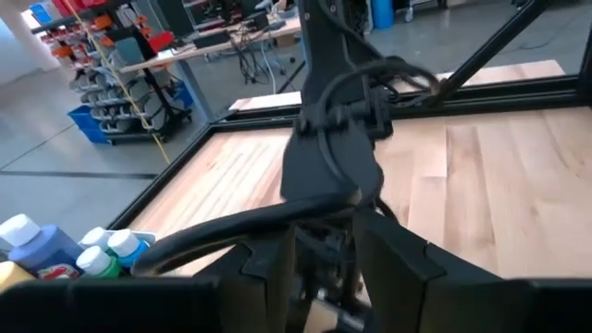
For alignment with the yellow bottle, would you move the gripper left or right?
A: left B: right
A
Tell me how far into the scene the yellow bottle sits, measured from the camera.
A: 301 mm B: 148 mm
A
